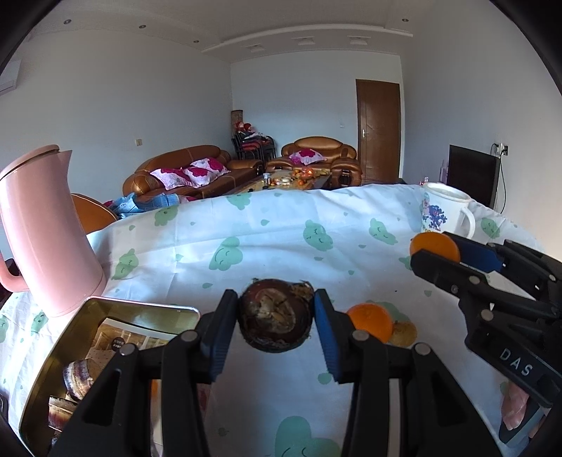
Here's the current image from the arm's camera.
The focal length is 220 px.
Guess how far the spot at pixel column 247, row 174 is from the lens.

120.4in

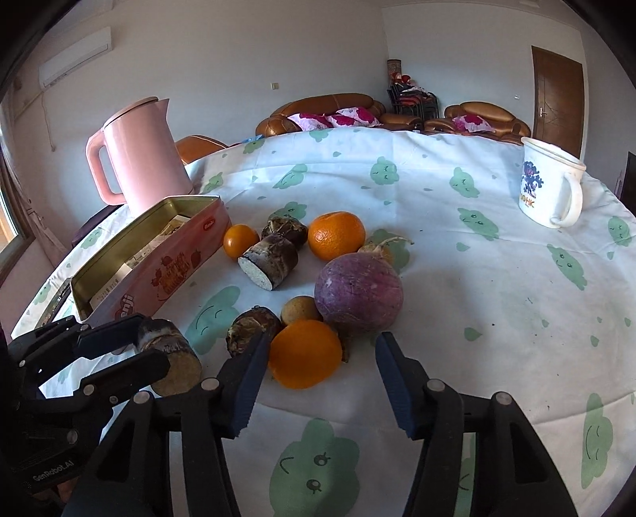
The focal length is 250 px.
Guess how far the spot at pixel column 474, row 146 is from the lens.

11.5in

